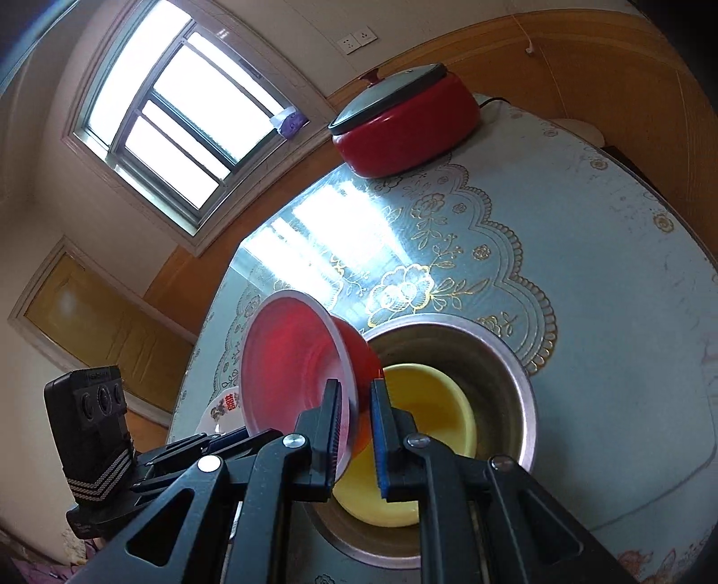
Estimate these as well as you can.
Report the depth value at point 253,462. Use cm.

It's roughly 7.3 centimetres from the lens.

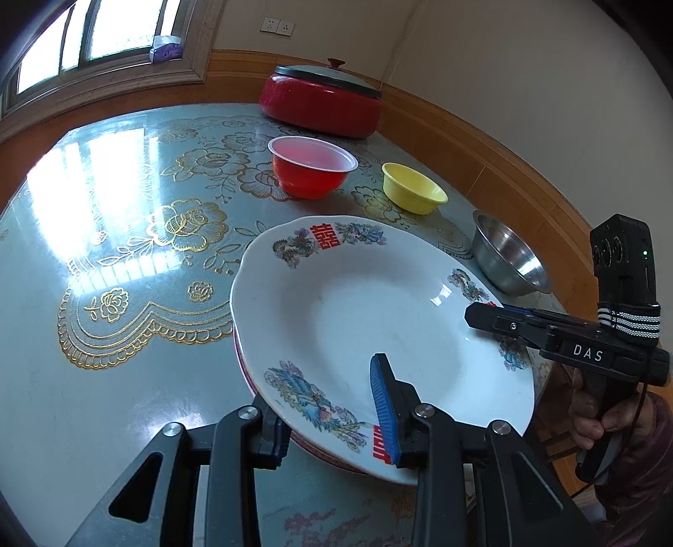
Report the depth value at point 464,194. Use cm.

It's roughly 119.3 centimetres from the lens.

